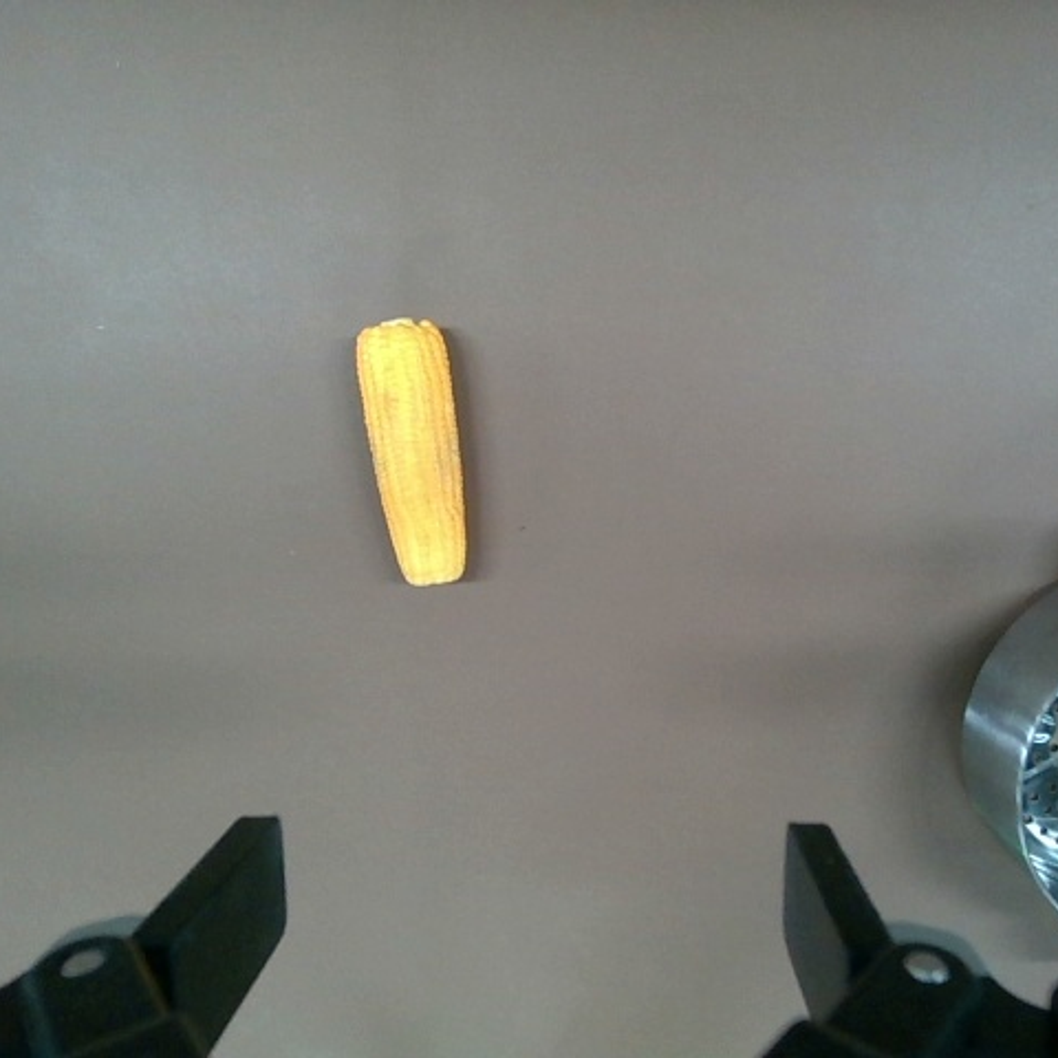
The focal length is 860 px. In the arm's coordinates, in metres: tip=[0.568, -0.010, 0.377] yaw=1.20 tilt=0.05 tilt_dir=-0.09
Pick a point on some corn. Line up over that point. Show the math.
Corn: at (404, 364)
Where the gripper would land: (566, 529)
Gap right in the image ≈ -0.087 m
Gap up in the image ≈ 0.102 m
Image right, in the arm's axes = (cos(yaw), sin(yaw)) = (cos(1.20), sin(1.20)) = (0.362, 0.932)
Image up, in the arm's axes = (-sin(yaw), cos(yaw)) = (-0.932, 0.362)
Move = gap right * image right + gap up * image up = -0.087 * (0.362, 0.932) + 0.102 * (-0.932, 0.362) = (-0.127, -0.044) m
Goal = tip + move = (0.568, -0.010) + (-0.127, -0.044) = (0.441, -0.054) m
Distance to move = sqrt((-0.127)^2 + (-0.044)^2) = 0.134 m
Lined up before the move (within 0.02 m)? 0.134 >= 0.02, so no
